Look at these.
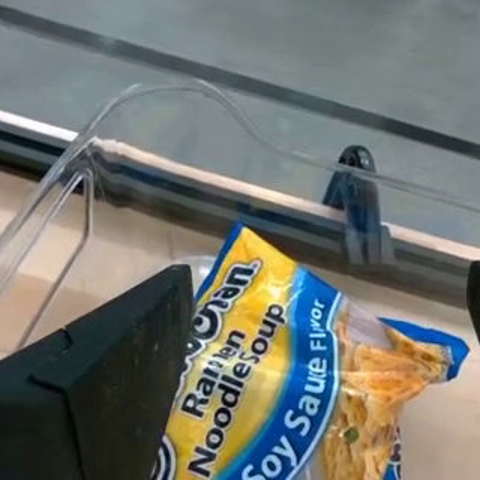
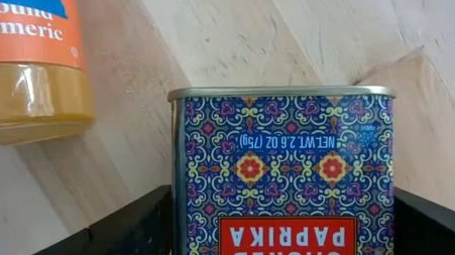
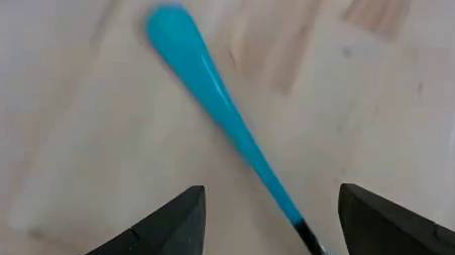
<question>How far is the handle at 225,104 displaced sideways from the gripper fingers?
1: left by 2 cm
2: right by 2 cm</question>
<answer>1</answer>
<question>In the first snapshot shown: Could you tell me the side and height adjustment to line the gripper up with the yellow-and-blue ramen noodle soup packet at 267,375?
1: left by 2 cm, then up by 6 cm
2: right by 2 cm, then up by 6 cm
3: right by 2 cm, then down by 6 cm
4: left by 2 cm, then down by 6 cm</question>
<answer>4</answer>
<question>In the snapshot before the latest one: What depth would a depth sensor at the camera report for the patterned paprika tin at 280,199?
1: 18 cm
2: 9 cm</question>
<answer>2</answer>
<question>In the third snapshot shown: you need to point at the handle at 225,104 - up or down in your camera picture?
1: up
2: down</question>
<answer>1</answer>
